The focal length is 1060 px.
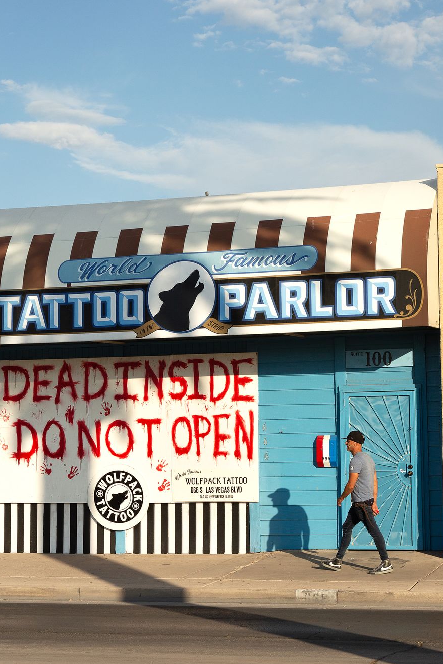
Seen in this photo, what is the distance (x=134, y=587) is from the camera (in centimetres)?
1337

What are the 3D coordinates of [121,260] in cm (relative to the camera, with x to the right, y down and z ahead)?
(-155, -111, 1645)

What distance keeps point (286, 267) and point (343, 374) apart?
1.93 m

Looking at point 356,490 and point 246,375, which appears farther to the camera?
point 246,375

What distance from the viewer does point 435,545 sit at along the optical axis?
50.9 feet

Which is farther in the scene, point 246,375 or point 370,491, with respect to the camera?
point 246,375

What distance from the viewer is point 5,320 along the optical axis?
54.8ft

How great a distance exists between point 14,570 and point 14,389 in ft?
11.4

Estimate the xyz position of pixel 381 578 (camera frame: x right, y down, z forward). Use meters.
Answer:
(2.06, 3.16, 13.43)

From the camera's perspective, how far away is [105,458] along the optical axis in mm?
17122

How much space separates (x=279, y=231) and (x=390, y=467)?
12.8 ft

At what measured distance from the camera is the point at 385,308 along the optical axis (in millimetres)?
14939

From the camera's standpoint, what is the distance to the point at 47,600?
1340 centimetres

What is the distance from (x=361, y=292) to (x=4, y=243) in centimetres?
598

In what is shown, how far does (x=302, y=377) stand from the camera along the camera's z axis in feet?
53.8

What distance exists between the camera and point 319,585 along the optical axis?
13.0 m

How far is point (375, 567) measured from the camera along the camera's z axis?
45.8ft

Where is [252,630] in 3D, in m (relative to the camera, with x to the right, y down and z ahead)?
(0.32, 3.03, 10.59)

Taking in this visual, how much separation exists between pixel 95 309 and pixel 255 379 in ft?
8.88

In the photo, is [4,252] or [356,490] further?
[4,252]

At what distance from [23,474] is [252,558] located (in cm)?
425
